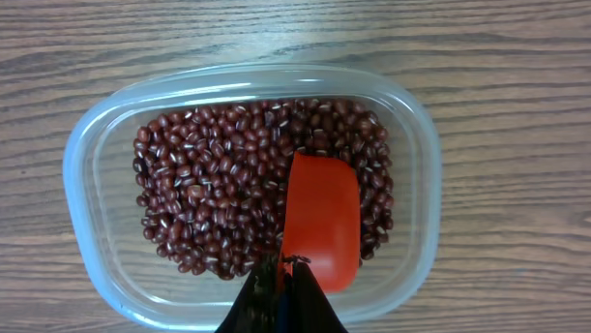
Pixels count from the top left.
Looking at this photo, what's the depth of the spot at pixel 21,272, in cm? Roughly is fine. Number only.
22

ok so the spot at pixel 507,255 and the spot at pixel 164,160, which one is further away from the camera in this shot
spot at pixel 507,255

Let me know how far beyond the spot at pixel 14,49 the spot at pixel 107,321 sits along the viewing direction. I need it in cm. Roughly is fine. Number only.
5

